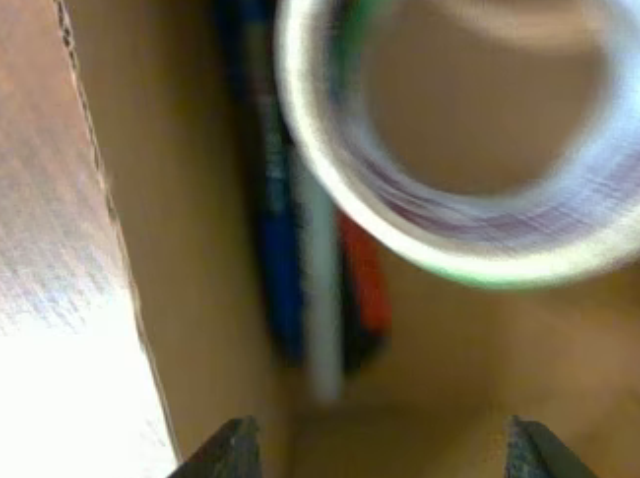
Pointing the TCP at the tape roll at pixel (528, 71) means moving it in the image up.
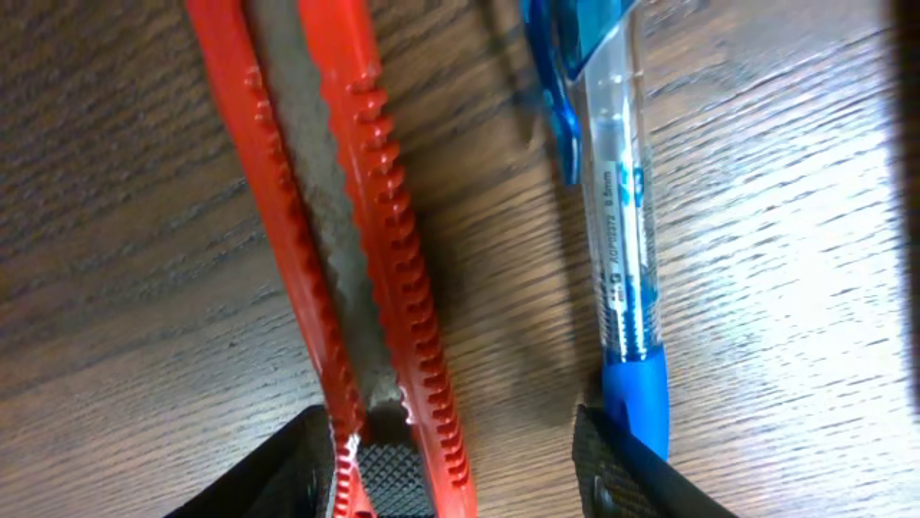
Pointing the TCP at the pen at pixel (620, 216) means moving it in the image up.
